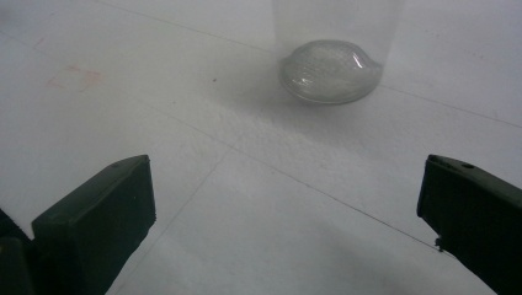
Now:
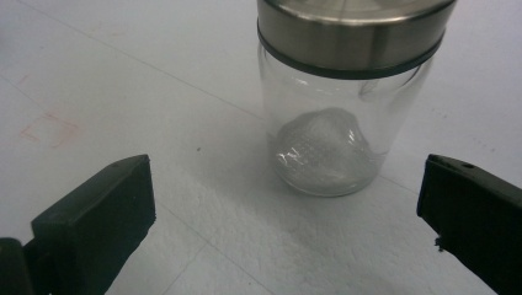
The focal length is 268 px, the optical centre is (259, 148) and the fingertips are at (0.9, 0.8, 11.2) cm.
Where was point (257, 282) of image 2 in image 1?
[279, 171]
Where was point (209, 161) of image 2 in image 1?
[226, 88]
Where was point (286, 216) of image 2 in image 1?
[299, 123]
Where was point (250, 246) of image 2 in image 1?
[270, 147]
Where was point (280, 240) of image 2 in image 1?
[296, 140]
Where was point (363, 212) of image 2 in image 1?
[368, 112]
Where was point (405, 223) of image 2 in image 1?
[405, 117]
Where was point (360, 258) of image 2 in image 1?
[367, 146]
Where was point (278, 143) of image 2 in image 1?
[290, 65]
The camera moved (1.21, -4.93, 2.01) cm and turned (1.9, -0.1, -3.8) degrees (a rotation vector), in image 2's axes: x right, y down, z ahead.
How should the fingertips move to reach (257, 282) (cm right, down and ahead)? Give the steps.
Match in image 1: (279, 171)
Lens distortion: small
With the camera's turn undone = (279, 171) rotated by (-1.9, 0.1, 3.8) degrees = (278, 181)
Shift in y = 181 - 282 = -101 px
Pixels from centre = 181 - 148 = 33 px
Depth = (focal length * move down - pixels from centre * move ahead) / shift = (268 * (-4.93) - 33 * 2.01) / (-101) = (-1321.24 - 66.33) / (-101) = -1387.57 / (-101) = 13.7 cm
Right of the camera = (x - centre x) * depth / focal length = (257 - 259) * 13.7 / 268 = -0.1 cm
Down from the camera = (y - centre y) * depth / focal length = (282 - 148) * 13.7 / 268 = 6.8 cm
Offset = (right, down, depth) - fingertips = (-0.1, 6.8, 13.7) - (0.9, 0.8, 11.2) = (-1.0, 6.0, 2.5) cm
Between the fingers? no
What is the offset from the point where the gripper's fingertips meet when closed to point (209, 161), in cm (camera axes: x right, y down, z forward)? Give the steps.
Match in image 1: (226, 88)
Lens distortion: small
With the camera's turn undone = (226, 88) rotated by (-1.9, 0.1, 3.8) degrees = (230, 95)
Shift in y = 95 - 161 = -66 px
Pixels from centre = 95 - 148 = -53 px
Depth = (focal length * move down - pixels from centre * move ahead) / shift = (268 * (-4.93) - (-53) * 2.01) / (-66) = (-1321.24 - (-106.53)) / (-66) = -1214.71 / (-66) = 18.4 cm
Right of the camera = (x - centre x) * depth / focal length = (209 - 259) * 18.4 / 268 = -3.4 cm
Down from the camera = (y - centre y) * depth / focal length = (161 - 148) * 18.4 / 268 = 0.9 cm
Offset = (right, down, depth) - fingertips = (-3.4, 0.9, 18.4) - (0.9, 0.8, 11.2) = (-4.3, 0.1, 7.2) cm
Between the fingers? no
